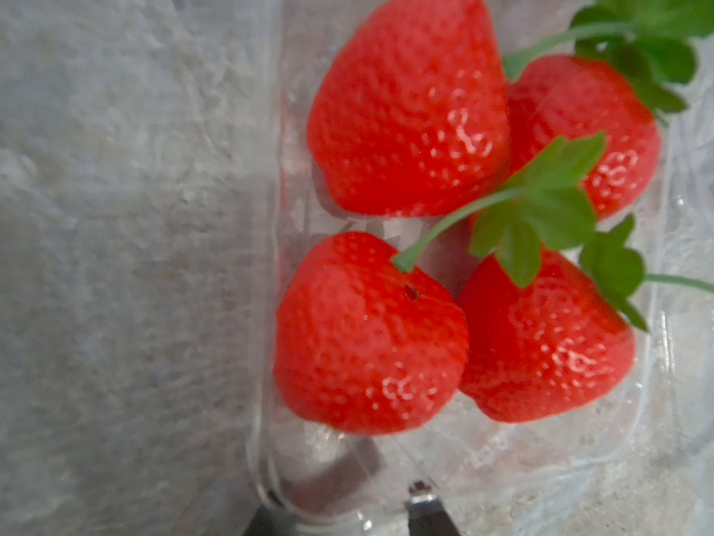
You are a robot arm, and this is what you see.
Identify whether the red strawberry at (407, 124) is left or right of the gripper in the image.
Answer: right
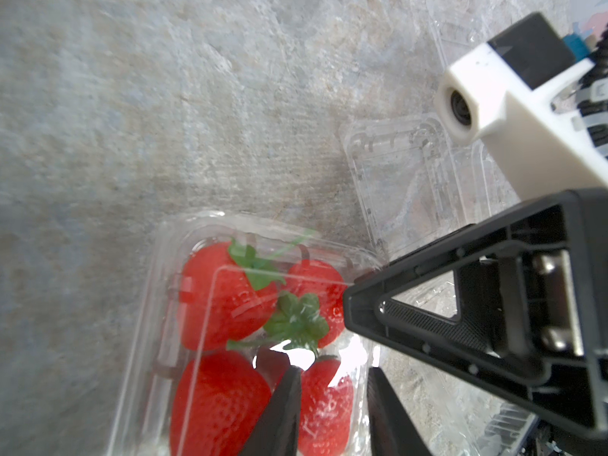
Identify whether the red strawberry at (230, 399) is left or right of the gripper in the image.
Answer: left
